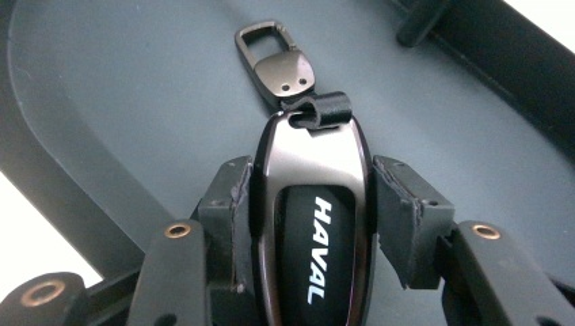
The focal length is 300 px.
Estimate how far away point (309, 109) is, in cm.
8.2
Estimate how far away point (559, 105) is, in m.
0.116
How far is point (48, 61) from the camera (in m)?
0.126
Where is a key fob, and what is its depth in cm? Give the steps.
Location: (312, 230)
Edge pixels: (251, 218), (368, 218)
Size in pixels = 368 - 251 = 117 px
Real size ~ 3.3 cm
Distance from the camera = focal length * real size / size in pixels = 300 * 3.3 / 117 = 8.5 cm
